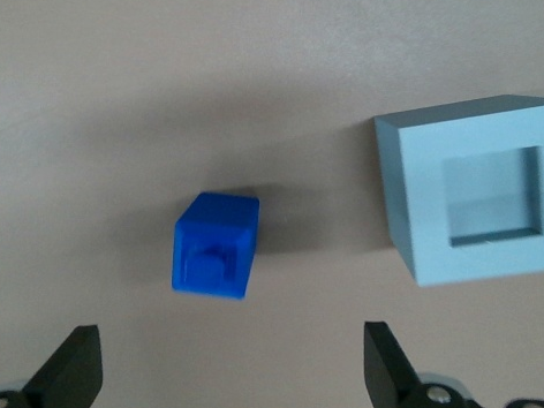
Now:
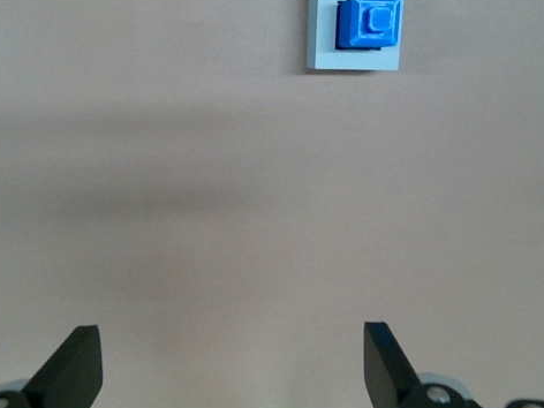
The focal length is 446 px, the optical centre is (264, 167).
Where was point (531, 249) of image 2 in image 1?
out of view
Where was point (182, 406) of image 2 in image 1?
out of view
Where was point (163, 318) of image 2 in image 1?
out of view
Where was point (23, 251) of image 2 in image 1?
out of view
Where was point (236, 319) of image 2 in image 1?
out of view
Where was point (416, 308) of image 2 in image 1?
out of view
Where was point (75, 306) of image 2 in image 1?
out of view
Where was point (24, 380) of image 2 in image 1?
on the gripper
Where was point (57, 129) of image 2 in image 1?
hidden
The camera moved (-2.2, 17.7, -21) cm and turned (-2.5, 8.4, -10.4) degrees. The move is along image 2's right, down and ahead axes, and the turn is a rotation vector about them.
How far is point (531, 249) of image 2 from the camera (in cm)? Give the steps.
In image 1: out of view, so can't triangulate
Depth by eye ≈ 61.1 cm
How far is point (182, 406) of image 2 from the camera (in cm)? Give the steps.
In image 1: out of view, so can't triangulate
Depth by eye ≈ 64.6 cm
